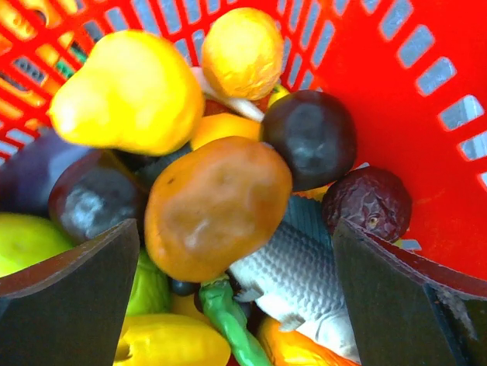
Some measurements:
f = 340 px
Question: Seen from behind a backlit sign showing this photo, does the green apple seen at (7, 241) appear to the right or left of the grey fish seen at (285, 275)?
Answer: right

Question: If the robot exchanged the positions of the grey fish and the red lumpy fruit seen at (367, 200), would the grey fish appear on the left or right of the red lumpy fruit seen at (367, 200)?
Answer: right

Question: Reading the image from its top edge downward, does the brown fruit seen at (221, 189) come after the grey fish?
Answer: no

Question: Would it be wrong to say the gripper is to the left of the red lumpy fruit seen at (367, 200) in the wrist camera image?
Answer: no

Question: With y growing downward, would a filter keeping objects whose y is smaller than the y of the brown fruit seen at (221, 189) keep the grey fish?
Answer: no

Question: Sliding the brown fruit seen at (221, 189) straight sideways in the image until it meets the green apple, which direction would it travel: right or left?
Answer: left

